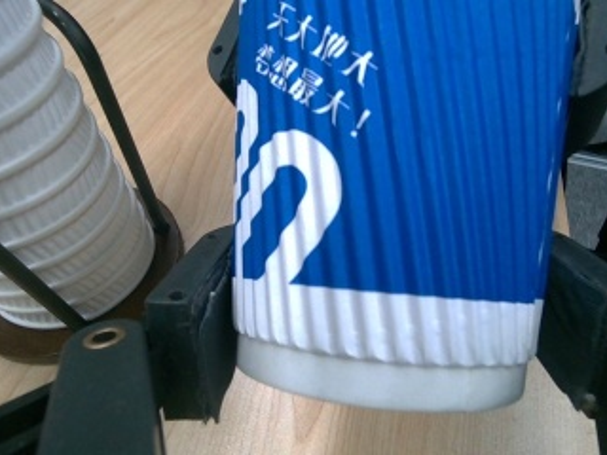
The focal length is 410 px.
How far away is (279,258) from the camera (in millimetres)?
63

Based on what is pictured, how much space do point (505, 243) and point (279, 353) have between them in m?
0.038

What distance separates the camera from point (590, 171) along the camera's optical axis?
1132 millimetres

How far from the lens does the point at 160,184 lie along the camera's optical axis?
27.6 cm

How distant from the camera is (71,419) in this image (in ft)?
0.168

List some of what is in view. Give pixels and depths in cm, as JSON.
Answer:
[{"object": "cup", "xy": [391, 190], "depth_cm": 5.9}]

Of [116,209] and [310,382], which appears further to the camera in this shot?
[116,209]

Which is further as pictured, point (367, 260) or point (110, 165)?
point (110, 165)

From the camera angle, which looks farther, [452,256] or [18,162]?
[18,162]

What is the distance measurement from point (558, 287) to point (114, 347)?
0.253 feet

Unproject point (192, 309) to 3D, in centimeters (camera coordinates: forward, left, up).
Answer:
(6.7, 1.8, -1.3)

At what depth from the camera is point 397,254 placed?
0.195 ft

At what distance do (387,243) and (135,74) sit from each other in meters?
0.355

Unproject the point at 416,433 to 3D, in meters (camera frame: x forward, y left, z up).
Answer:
(0.177, -0.050, -0.091)

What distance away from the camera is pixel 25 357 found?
0.198m

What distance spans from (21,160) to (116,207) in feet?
0.164

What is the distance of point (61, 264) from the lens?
173mm

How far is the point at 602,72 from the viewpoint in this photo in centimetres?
7.3
